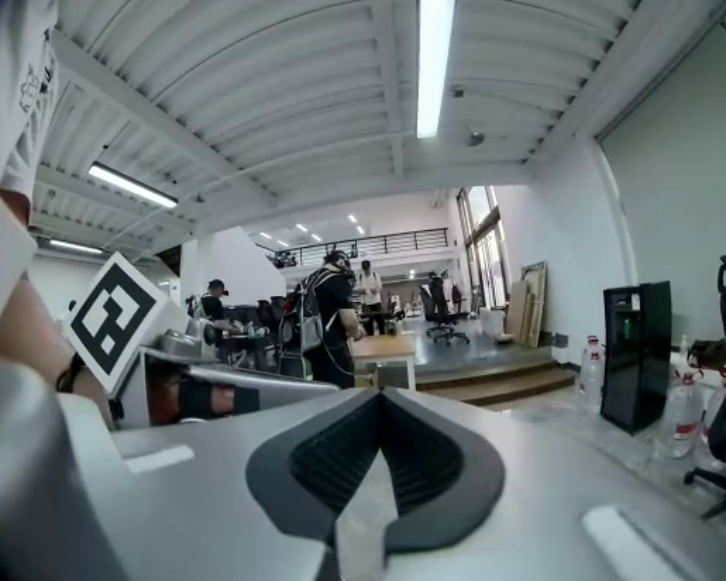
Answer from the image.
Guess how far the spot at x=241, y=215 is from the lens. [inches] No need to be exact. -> Around 118 inches.
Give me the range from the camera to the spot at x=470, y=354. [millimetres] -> Roughly 2699 millimetres.
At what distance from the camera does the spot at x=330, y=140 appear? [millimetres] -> Depth: 1933 millimetres.
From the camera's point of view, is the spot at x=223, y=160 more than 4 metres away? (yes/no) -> no
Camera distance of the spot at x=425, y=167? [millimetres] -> Approximately 2490 millimetres.
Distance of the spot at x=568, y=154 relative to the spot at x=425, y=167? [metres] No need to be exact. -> Estimated: 1.80 metres.
